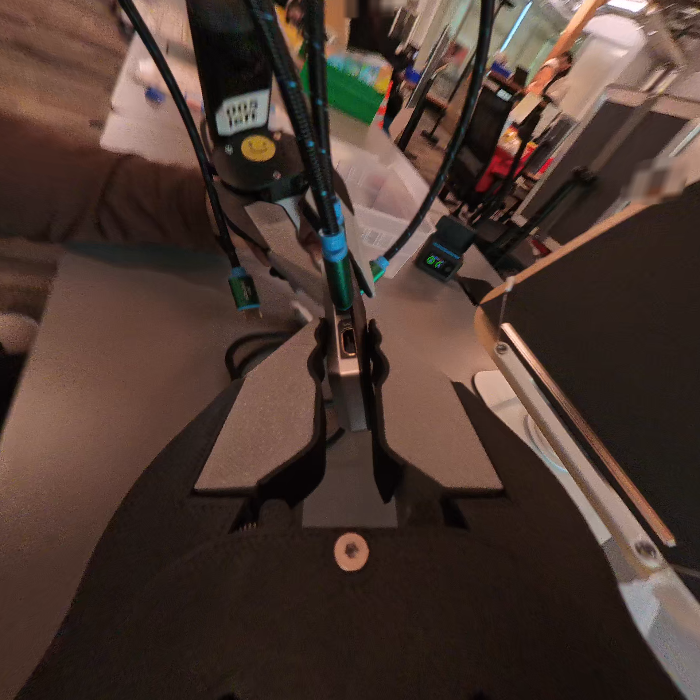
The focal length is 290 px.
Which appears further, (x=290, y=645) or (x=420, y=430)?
(x=420, y=430)

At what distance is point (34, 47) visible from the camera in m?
1.915

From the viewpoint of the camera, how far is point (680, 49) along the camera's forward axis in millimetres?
4484

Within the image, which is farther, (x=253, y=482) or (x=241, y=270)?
(x=241, y=270)

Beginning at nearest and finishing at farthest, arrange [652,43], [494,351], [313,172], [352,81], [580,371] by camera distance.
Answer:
[313,172] < [580,371] < [494,351] < [352,81] < [652,43]

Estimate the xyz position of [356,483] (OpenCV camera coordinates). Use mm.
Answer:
(6, 119, 261)

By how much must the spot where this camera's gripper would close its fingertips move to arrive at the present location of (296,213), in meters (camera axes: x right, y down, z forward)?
(-0.043, -0.097, 0.087)

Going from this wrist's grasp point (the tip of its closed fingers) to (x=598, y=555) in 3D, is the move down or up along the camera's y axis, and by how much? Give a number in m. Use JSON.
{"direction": "down", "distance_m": 0.051}

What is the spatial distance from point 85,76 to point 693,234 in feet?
10.513

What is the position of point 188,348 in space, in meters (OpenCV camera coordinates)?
(-0.150, -0.002, 0.273)

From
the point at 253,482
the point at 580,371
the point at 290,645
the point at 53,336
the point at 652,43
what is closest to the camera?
the point at 290,645

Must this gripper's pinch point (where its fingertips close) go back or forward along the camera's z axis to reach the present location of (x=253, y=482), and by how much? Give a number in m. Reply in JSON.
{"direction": "back", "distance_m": 0.089}

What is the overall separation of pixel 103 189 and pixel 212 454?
1.079ft

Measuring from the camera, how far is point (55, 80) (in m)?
1.794

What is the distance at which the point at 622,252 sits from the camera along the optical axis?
29.2 centimetres

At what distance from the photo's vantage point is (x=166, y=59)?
26.48 inches

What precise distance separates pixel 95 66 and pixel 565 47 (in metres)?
6.245

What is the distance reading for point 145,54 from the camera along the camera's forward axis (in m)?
0.650

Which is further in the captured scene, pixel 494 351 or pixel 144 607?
pixel 494 351

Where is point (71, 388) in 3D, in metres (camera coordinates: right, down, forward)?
(-0.206, 0.028, 0.217)

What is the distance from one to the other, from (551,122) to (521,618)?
5.411 meters

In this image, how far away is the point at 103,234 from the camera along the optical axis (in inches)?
11.43

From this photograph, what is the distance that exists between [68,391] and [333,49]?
4.136 feet

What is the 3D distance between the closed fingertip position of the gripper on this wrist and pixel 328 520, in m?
0.170

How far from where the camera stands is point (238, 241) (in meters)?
0.317

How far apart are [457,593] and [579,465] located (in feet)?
0.937

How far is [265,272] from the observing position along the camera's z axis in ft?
1.246
